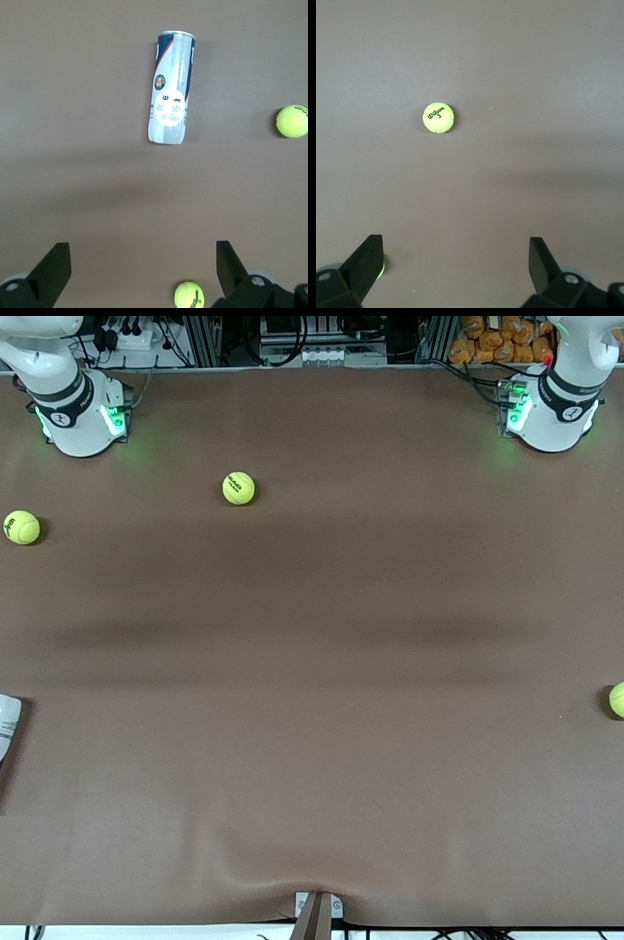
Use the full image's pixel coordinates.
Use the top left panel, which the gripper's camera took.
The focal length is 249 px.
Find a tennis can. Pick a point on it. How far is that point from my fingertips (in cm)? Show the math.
Where the fingertips would meet: at (143, 245), depth ≈ 16.4 cm
Tennis can: at (172, 86), depth ≈ 47.1 cm
Forward = object depth - fingertip depth = 47.1 - 16.4 = 30.7 cm
Right of the fingertips ≈ 3.4 cm
Down from the fingertips ≈ -18.9 cm
Straight-line distance = √(forward² + right² + down²) = √(30.7² + 3.4² + (-18.9)²) = 36.2 cm
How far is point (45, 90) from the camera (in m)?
0.54
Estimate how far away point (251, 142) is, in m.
0.55
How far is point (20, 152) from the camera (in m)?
0.56
